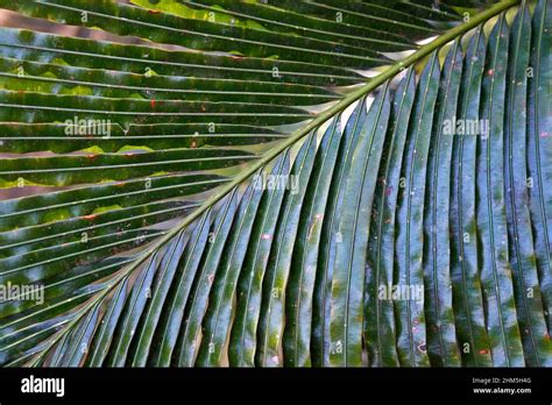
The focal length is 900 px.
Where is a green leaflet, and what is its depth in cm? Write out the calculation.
Position in the image: (494, 210)
Endpoints: (501, 18), (501, 363)
Size in the image = 363 - 18 = 345 px
True size ~ 42.0 cm
Distance = focal length * true size / size in the image = 900 * 42.0 / 345 = 109.6 cm
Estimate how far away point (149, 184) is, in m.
1.162
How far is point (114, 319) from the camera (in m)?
1.149
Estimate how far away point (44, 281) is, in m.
1.152
